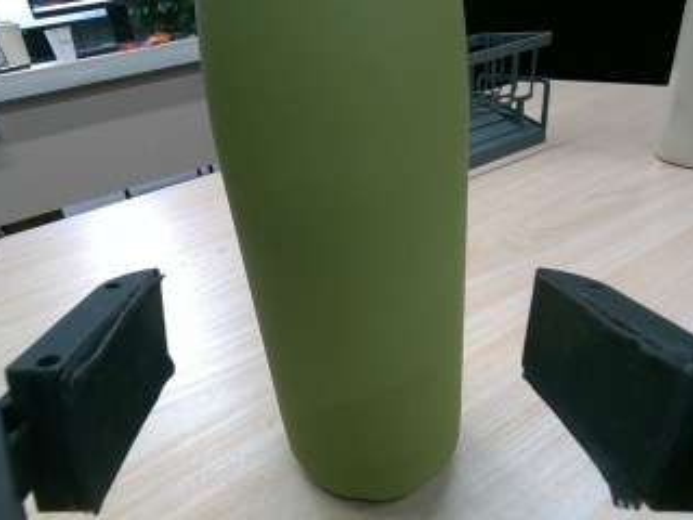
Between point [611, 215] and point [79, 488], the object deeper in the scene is point [611, 215].
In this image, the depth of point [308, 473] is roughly 18.5 cm.
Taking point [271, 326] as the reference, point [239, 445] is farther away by 5.9 cm.
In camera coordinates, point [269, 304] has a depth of 14.1 cm.
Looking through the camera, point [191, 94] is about 155.4 cm away.
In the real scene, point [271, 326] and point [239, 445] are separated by 8.9 cm, point to point.
